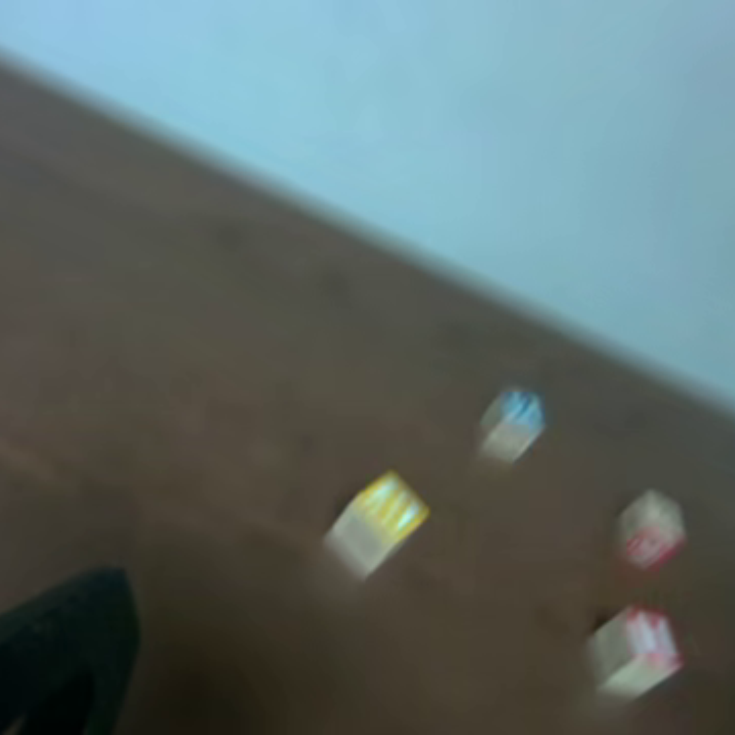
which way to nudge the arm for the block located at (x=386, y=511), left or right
Left
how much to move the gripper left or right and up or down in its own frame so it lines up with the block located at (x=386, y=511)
Left by 24 mm, then down by 135 mm
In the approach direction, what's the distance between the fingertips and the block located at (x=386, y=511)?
About 193 mm
